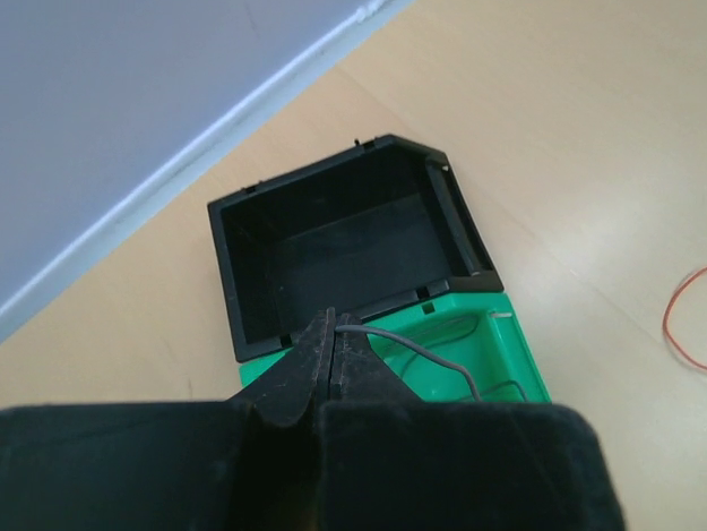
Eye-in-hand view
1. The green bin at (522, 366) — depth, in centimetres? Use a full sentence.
Along the camera's viewing axis, the green bin at (522, 366) is 27.9 cm out.
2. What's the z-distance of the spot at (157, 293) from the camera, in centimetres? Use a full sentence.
The spot at (157, 293) appears at a camera distance of 39.0 cm.
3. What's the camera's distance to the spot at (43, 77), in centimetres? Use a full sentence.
Seen from the camera, the spot at (43, 77) lies at a depth of 31.0 cm.
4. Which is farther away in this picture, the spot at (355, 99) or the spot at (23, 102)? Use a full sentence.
Between the spot at (355, 99) and the spot at (23, 102), the one lying at greater depth is the spot at (355, 99).
